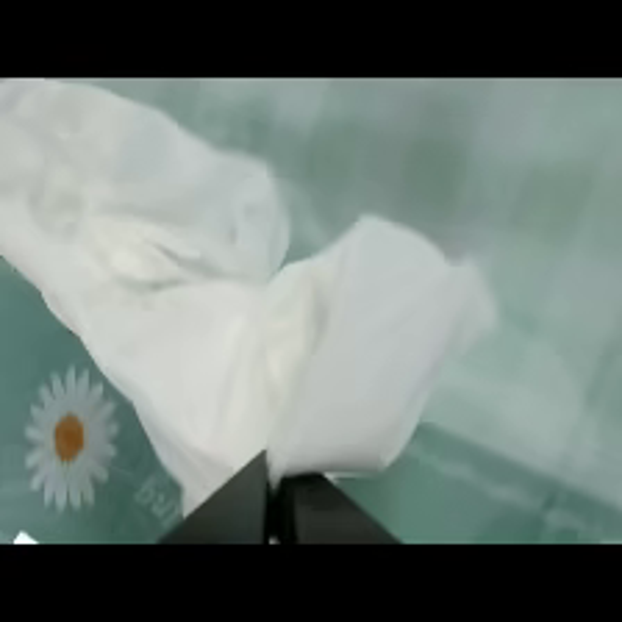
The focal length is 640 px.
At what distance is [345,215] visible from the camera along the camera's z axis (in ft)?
1.45

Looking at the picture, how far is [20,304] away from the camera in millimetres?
634

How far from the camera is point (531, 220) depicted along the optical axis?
0.38 m

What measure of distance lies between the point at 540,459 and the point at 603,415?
44mm

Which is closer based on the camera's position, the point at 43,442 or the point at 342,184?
the point at 342,184

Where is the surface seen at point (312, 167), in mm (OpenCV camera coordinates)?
(30, -126, 451)

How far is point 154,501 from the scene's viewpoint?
1.741 ft

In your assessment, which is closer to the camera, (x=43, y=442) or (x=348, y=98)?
(x=348, y=98)

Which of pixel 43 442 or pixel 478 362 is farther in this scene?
pixel 43 442

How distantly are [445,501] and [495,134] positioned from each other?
0.23m

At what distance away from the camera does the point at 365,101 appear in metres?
0.42

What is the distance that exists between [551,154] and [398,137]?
0.312ft

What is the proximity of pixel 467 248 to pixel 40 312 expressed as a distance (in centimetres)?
41.3

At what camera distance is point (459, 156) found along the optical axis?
0.40 meters

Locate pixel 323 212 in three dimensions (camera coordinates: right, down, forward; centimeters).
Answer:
(3.8, -9.4, 45.0)

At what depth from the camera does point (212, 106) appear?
1.644 ft

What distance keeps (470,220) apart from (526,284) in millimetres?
52

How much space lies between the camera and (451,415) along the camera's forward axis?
40.6 cm

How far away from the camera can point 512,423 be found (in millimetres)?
388

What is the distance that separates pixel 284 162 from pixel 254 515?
0.36 m

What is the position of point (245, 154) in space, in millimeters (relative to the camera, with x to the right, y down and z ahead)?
(-18, -146, 483)
